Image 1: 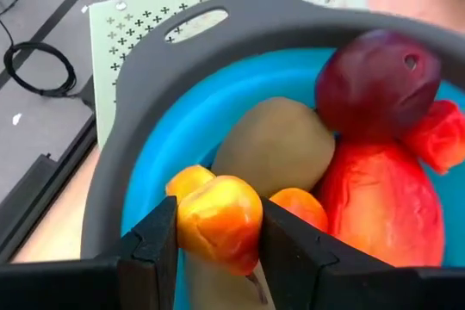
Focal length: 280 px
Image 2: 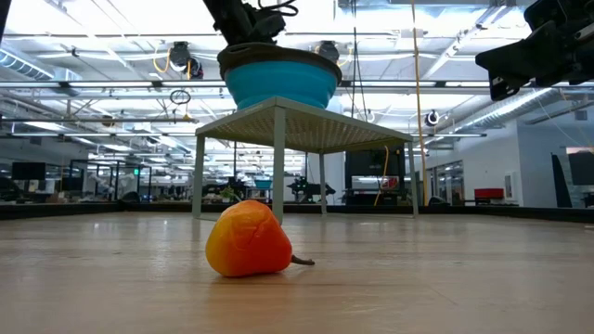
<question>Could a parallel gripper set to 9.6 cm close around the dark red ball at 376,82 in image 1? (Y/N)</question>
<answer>Y</answer>
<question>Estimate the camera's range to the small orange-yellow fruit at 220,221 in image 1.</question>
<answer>approximately 8.5 cm</answer>
